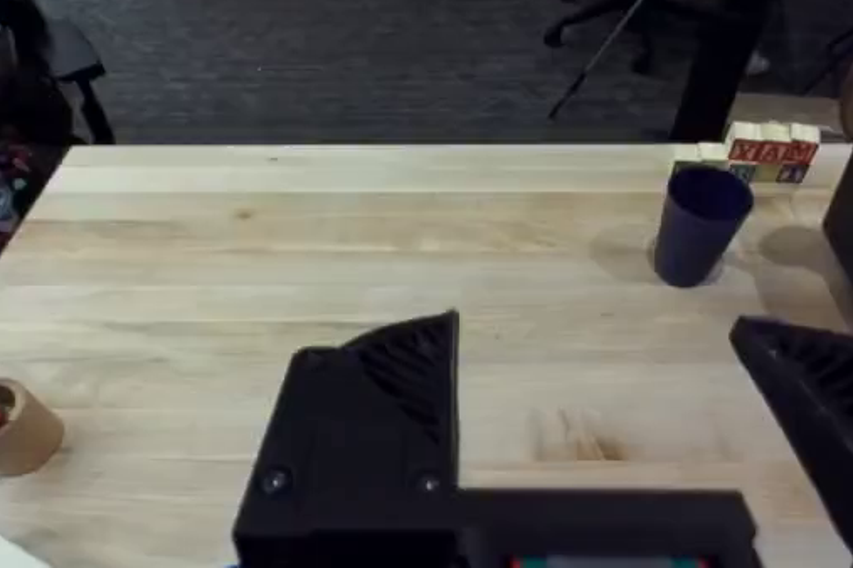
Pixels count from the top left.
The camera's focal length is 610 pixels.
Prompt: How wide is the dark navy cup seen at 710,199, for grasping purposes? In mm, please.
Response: Around 66 millimeters, I'd say.

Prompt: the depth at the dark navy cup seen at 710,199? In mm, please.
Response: It's roughly 583 millimeters from the lens.

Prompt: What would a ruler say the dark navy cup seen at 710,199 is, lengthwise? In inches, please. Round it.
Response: Roughly 4 inches at its longest.

